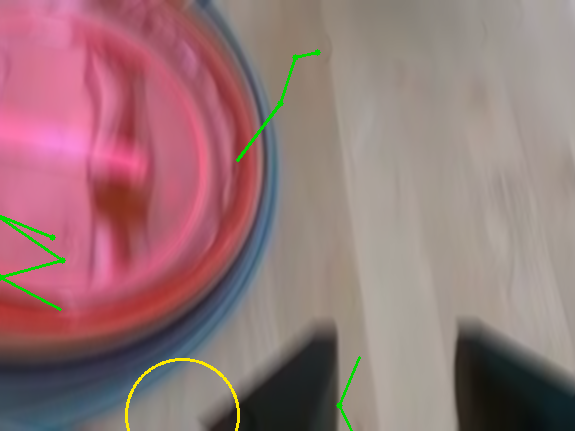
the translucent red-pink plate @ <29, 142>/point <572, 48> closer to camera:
The translucent red-pink plate @ <29, 142>
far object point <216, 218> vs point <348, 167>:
Point <348, 167>
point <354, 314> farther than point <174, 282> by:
2.6 inches
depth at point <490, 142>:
15.9 inches
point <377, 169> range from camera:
14.2 inches
